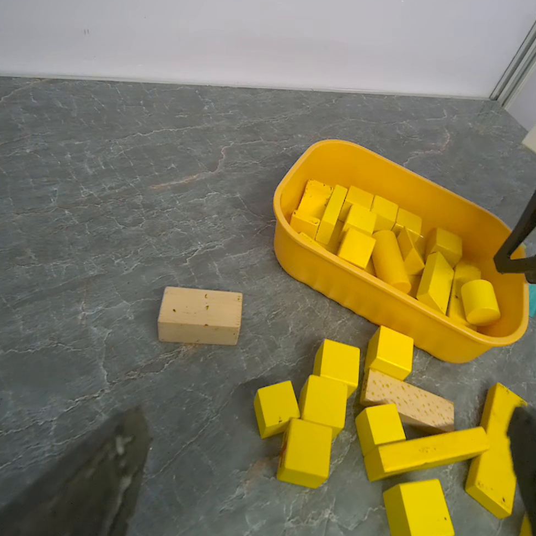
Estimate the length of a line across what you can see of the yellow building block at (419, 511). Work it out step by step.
Physical size ≈ 3.9 cm
Edges: (388, 519), (447, 505)
Size in the image = √((447 - 388)² + (519 - 505)²) = 61 px
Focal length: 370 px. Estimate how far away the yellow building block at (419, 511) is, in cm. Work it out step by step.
Depth = focal length × physical size / size in the image = 370 × 3.9 / 61 = 23.7 cm
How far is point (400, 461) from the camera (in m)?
0.250
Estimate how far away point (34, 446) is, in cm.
23.0
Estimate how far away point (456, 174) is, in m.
0.561
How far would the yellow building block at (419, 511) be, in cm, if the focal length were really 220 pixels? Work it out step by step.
Depth = focal length × physical size / size in the image = 220 × 3.9 / 61 = 14.1 cm
